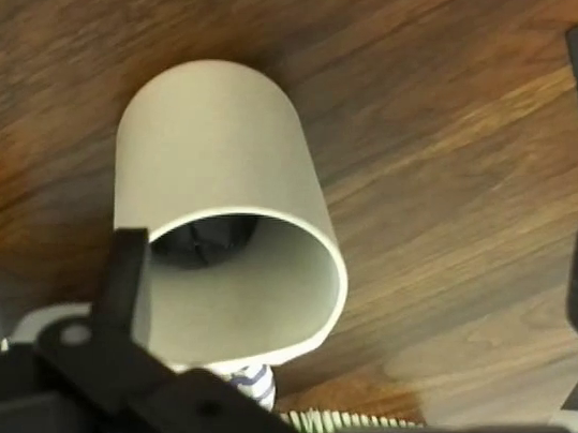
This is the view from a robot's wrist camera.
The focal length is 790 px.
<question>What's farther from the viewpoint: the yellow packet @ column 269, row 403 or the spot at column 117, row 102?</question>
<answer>Yellow packet not visible.</answer>
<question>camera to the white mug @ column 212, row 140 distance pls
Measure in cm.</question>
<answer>27.1 cm.</answer>
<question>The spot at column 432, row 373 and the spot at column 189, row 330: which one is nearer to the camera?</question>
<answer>The spot at column 189, row 330.</answer>
